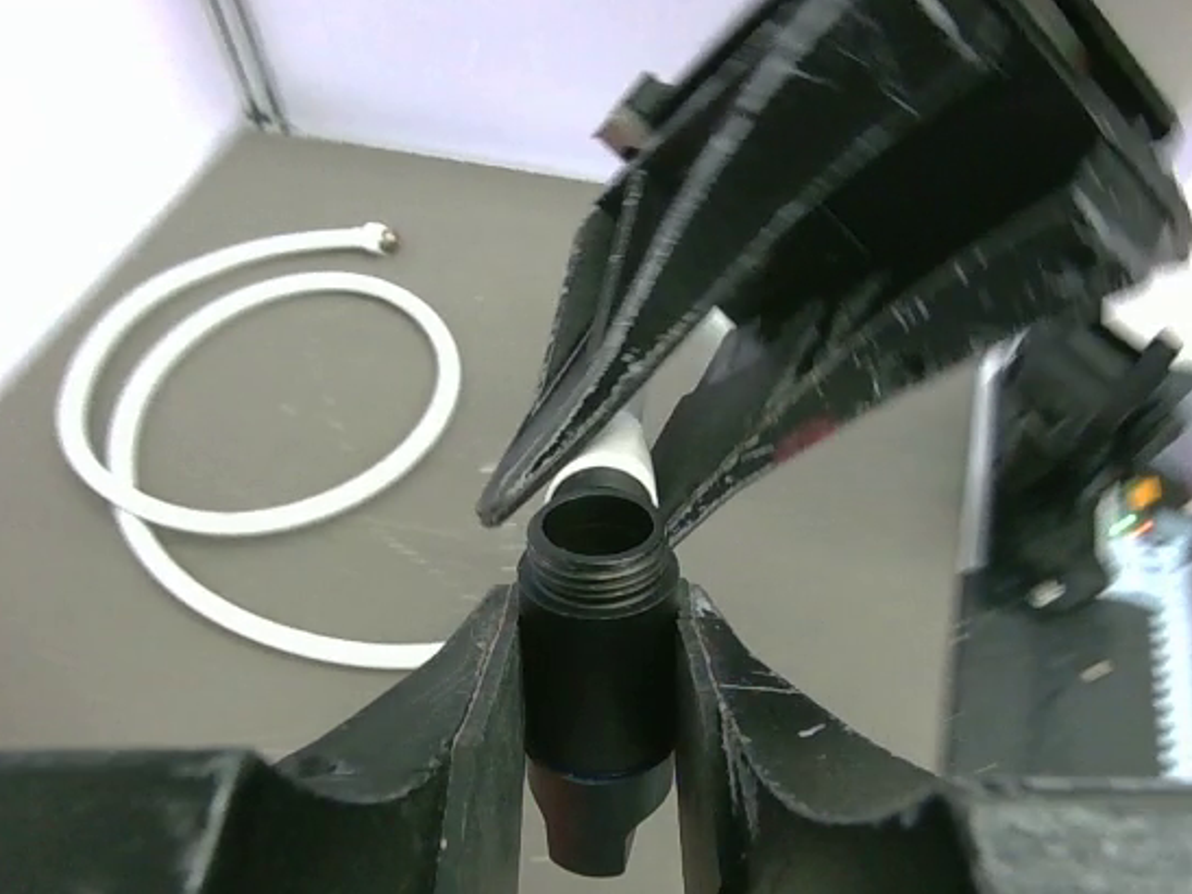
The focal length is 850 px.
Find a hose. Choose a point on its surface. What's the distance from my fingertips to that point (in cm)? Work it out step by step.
Where the fingertips would meet: at (602, 608), depth ≈ 14.9 cm
Hose: at (110, 476), depth ≈ 56.5 cm
Forward = object depth − fingertip depth = 56.5 − 14.9 = 41.6 cm
Right of the fingertips ≈ -32.7 cm
Down from the fingertips ≈ -3.4 cm
Total distance = √(forward² + right² + down²) = √(41.6² + (-32.7)² + (-3.4)²) = 53.0 cm
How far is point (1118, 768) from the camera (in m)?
0.453
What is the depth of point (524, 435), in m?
0.171
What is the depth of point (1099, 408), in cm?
44.6
